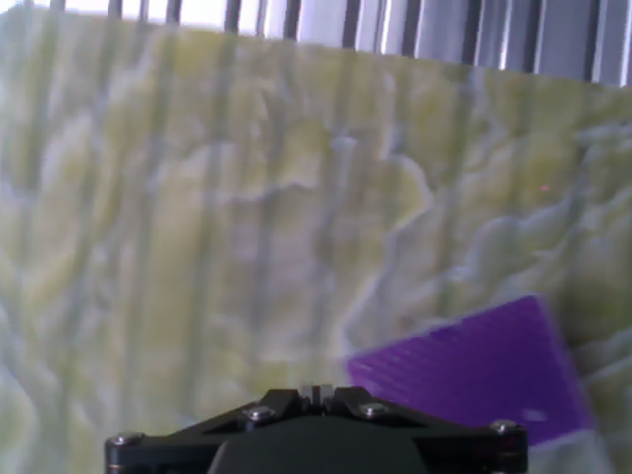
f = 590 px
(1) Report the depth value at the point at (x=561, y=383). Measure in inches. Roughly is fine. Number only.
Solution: 13
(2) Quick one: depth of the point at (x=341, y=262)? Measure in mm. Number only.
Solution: 388
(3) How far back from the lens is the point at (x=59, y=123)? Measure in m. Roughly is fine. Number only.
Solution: 0.40
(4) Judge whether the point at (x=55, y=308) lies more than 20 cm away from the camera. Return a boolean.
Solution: True
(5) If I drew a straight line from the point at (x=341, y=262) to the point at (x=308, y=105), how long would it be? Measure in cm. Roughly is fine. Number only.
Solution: 11
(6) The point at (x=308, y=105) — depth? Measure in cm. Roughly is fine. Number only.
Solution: 39
